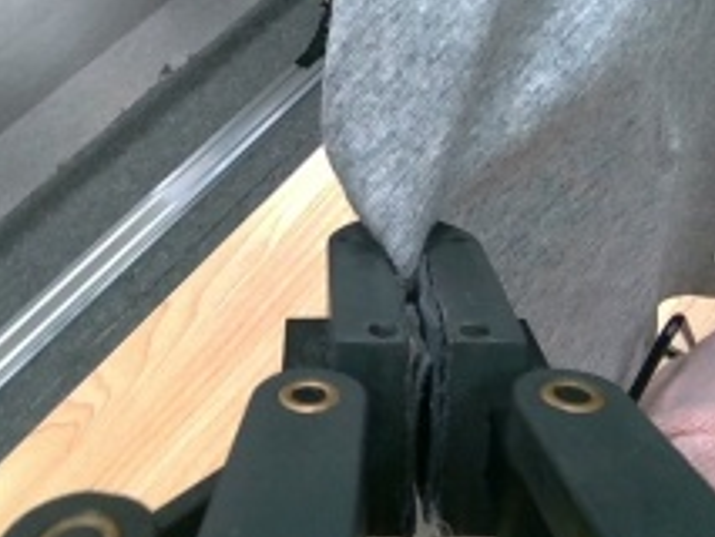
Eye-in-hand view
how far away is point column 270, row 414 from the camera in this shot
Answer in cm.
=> 7.0cm
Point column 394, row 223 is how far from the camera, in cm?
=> 9.8cm
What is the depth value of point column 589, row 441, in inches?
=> 2.6in
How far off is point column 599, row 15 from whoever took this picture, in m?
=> 0.101m
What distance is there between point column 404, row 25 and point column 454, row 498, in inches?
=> 2.2in
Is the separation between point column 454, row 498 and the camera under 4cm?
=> nope
